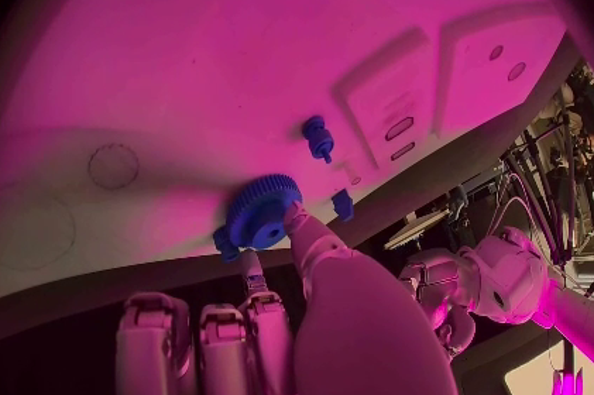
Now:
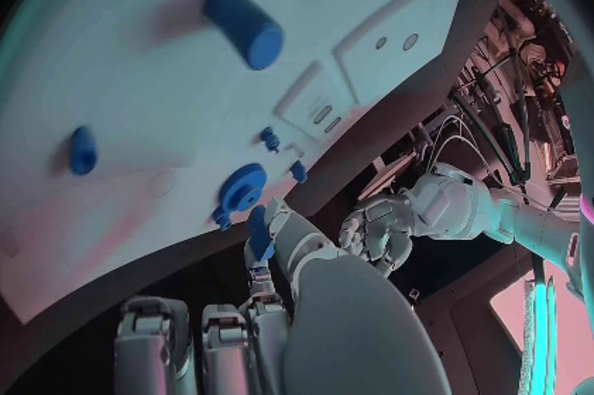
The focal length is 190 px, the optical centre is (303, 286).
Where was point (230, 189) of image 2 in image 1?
[244, 209]
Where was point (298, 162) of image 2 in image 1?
[344, 191]
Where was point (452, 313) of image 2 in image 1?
[462, 382]
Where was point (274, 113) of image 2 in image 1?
[334, 92]
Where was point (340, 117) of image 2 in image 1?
[414, 143]
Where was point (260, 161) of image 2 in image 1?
[294, 174]
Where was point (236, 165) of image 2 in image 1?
[256, 169]
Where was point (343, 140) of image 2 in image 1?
[399, 178]
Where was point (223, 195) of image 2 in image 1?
[232, 215]
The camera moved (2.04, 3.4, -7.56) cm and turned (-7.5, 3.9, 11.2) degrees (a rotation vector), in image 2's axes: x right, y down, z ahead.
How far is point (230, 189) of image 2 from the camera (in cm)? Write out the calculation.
Match in image 1: (244, 209)
Lens distortion: too large to triangulate
Depth by eye ≈ 18.6 cm
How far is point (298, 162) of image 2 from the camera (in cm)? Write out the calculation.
Match in image 1: (344, 191)
Lens distortion: too large to triangulate
Depth by eye ≈ 25.7 cm
